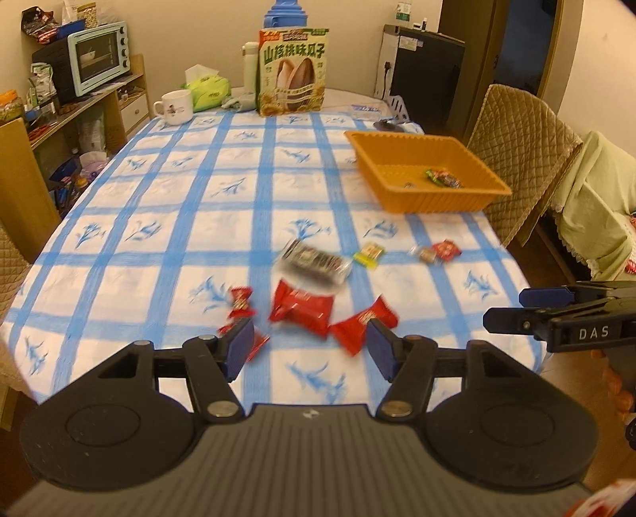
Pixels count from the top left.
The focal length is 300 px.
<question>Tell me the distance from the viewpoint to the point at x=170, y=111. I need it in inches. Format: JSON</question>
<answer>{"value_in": 26.3}</answer>
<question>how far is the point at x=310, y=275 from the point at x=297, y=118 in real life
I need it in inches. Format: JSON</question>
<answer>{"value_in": 21.6}</answer>
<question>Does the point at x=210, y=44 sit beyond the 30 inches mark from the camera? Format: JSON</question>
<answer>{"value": true}</answer>
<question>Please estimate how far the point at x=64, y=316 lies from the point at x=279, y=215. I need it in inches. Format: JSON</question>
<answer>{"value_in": 13.9}</answer>
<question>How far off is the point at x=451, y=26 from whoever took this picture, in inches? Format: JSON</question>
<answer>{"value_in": 84.5}</answer>
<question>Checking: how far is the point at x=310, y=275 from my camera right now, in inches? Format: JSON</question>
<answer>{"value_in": 14.4}</answer>
